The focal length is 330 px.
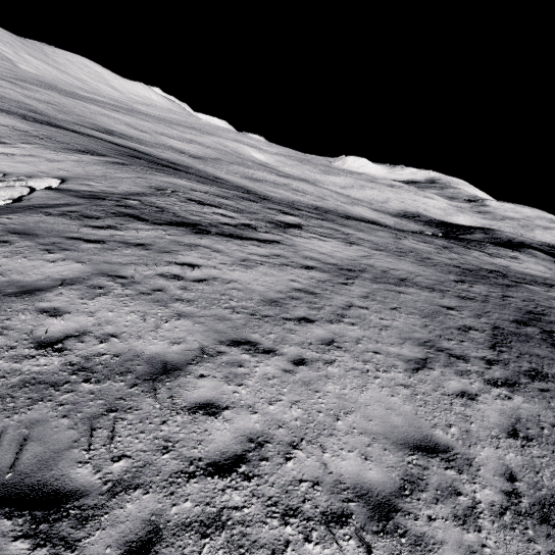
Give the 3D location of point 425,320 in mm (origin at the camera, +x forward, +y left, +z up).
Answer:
(10865, -4957, -1461)

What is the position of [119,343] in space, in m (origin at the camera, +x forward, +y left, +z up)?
(6.39, 3.10, -1.30)

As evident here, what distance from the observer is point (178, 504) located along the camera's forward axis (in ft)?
12.9

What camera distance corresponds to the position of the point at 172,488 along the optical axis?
13.4ft

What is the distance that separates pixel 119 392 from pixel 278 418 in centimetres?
263

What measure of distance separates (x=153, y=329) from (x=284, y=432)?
3.53 meters

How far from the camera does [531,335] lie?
465 inches

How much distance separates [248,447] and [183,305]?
412 centimetres

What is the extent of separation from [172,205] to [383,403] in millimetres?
13978

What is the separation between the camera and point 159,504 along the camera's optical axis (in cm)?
388

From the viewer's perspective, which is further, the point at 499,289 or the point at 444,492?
the point at 499,289

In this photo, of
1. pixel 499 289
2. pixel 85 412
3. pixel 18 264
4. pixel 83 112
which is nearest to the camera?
pixel 85 412

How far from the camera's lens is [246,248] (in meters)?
13.2

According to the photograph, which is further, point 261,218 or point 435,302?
point 261,218

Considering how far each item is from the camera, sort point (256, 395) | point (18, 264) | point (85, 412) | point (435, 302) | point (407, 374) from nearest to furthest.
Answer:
1. point (85, 412)
2. point (256, 395)
3. point (407, 374)
4. point (18, 264)
5. point (435, 302)

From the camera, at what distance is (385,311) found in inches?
423

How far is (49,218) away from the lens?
11724mm

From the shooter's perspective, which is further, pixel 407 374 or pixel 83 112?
pixel 83 112

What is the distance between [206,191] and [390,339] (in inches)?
669

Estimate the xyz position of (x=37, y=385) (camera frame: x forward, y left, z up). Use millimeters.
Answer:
(5197, 3842, -1726)

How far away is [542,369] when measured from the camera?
9.33 meters

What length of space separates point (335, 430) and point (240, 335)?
2.92 m

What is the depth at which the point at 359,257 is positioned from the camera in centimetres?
1690
